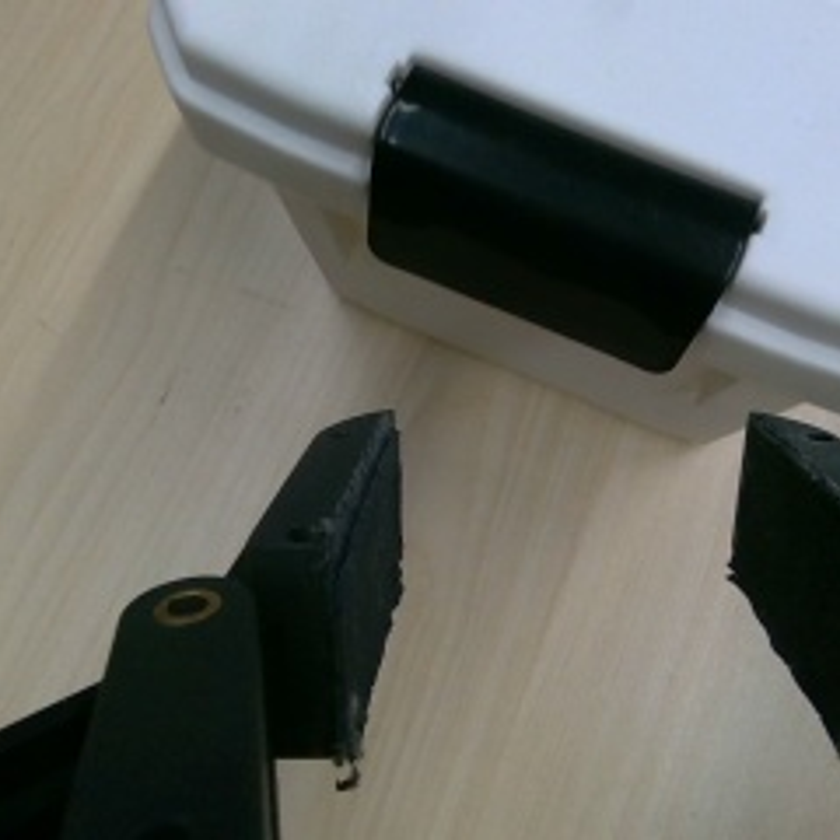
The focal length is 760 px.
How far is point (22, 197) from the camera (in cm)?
28.7
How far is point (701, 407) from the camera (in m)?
0.222
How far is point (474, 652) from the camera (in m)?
0.257
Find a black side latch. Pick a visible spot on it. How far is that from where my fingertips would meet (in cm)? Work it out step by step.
Where the fingertips would meet: at (568, 471), depth ~ 11.4 cm
Black side latch: at (537, 218), depth ~ 13.5 cm
Forward = object depth - fingertip depth = 13.5 - 11.4 = 2.1 cm
Right of the fingertips ~ -0.4 cm
Down from the fingertips ~ -4.3 cm
Distance = sqrt(forward**2 + right**2 + down**2) = sqrt(2.1**2 + (-0.4)**2 + (-4.3)**2) = 4.8 cm
